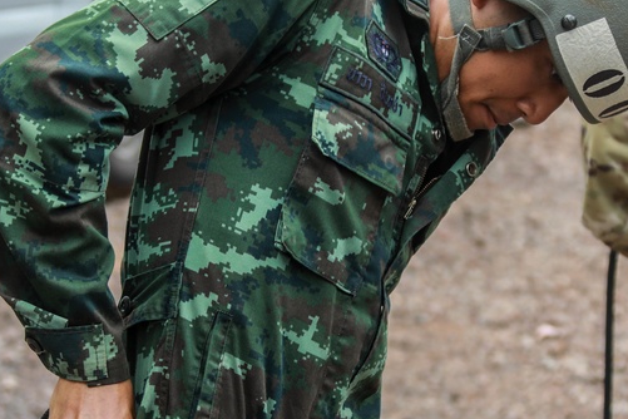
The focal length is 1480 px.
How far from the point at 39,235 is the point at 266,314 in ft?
1.16

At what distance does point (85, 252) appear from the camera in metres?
2.10

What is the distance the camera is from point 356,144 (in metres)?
2.18

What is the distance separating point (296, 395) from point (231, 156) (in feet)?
1.23

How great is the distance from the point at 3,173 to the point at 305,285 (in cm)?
47

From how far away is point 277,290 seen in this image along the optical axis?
2.19m

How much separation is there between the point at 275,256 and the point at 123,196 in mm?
5667

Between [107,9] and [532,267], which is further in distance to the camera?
[532,267]

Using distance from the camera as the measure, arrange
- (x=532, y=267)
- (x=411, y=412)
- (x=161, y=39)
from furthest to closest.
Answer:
(x=532, y=267) > (x=411, y=412) > (x=161, y=39)

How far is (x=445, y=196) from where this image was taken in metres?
2.35

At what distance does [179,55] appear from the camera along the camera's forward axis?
2064mm

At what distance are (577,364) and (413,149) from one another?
4.30 meters

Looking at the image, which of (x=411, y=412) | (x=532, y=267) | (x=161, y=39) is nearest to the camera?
(x=161, y=39)

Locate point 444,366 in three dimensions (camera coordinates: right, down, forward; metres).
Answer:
(0.55, 0.67, 6.27)

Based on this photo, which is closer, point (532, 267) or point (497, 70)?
point (497, 70)

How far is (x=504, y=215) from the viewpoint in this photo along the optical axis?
26.6 ft

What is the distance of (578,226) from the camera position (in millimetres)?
8151

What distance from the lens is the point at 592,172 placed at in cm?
343

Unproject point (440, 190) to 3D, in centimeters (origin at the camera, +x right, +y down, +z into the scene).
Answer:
(20, -3, 235)

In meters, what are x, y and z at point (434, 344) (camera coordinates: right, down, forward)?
(0.53, 0.59, 6.51)

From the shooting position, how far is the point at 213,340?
2.17m

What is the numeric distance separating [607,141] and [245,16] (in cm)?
151

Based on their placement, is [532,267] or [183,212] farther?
[532,267]
